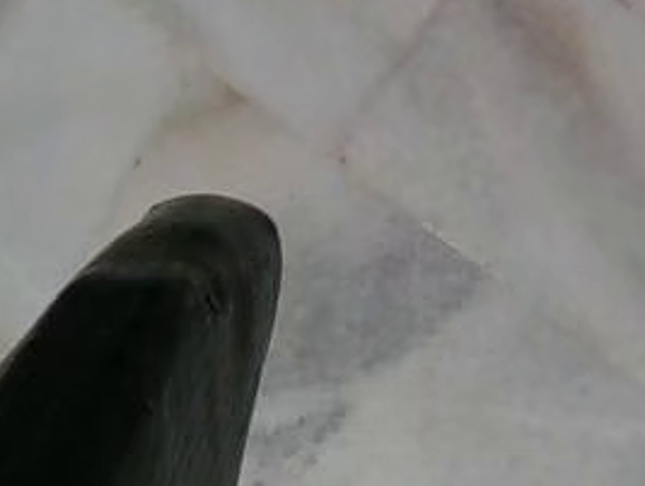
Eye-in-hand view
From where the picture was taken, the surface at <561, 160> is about 61.9 centimeters away.
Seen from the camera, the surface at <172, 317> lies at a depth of 7.6 centimeters.
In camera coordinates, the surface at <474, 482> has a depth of 65.3 centimeters.
